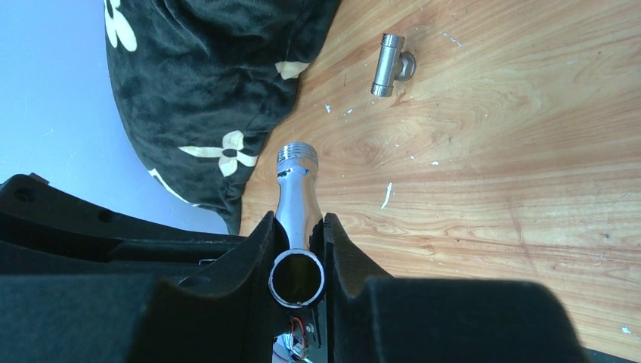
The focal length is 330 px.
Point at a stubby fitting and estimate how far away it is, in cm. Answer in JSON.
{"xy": [297, 274], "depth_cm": 11.4}
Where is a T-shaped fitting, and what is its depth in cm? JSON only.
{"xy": [397, 63], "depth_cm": 28.3}
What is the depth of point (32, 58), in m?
0.650
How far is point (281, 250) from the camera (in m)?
0.121
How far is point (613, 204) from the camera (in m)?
0.192
